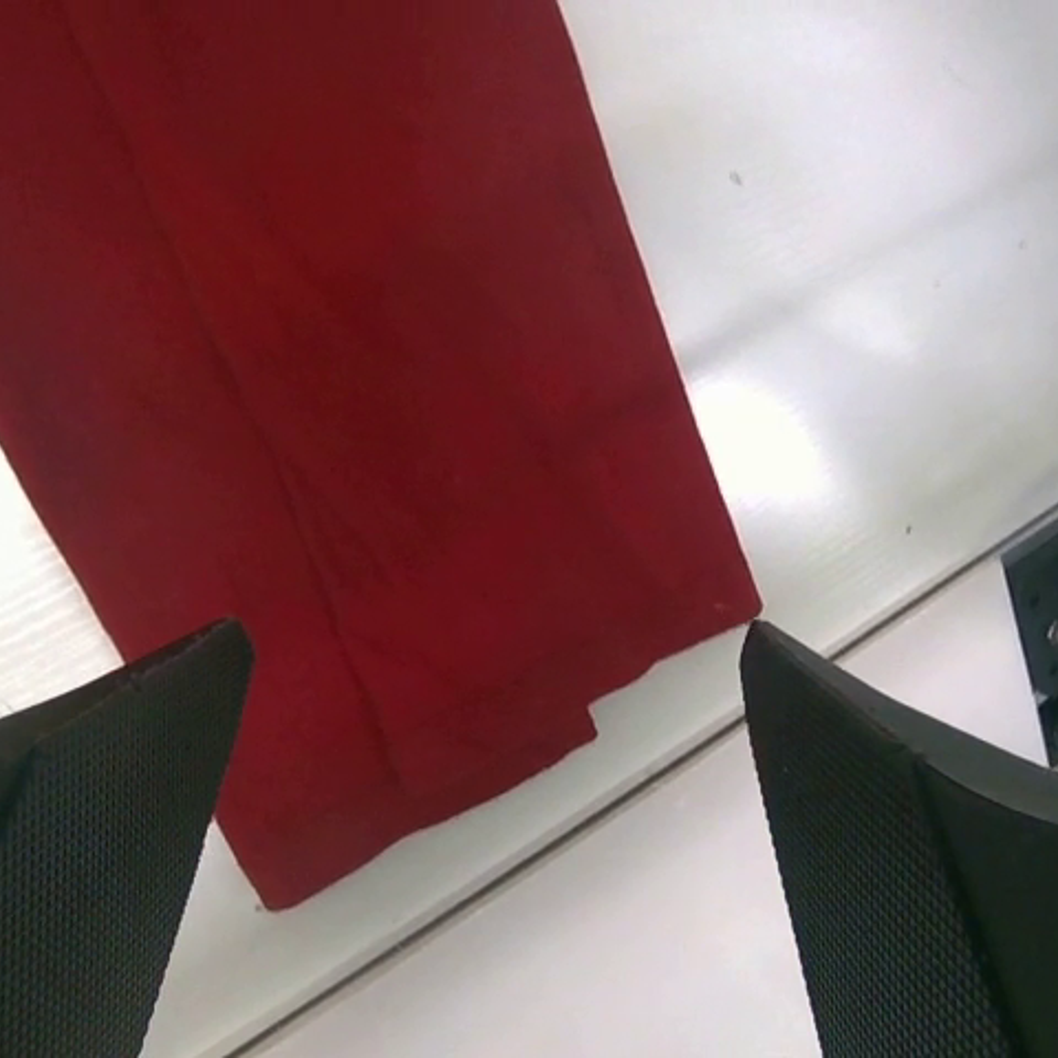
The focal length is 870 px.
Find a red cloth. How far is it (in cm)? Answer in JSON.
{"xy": [276, 281], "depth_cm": 26.0}
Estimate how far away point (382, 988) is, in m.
0.321
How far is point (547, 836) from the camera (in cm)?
33.7
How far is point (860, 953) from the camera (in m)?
0.095
